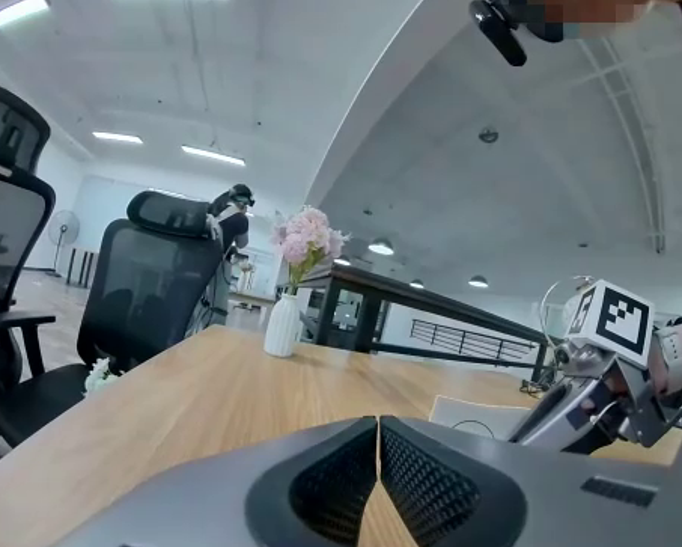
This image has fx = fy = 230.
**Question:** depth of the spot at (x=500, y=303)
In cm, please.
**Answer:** Roughly 525.0 cm.

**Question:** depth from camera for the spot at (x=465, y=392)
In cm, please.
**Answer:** Its depth is about 43.5 cm.

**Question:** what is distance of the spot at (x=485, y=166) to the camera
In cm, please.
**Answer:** Close to 282.4 cm.

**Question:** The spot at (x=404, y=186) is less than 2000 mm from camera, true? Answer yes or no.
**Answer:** no

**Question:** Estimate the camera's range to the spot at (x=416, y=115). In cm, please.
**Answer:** The spot at (x=416, y=115) sits about 252.9 cm away.

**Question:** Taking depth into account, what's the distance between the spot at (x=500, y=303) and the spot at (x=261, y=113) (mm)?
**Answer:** Roughly 6934 mm.

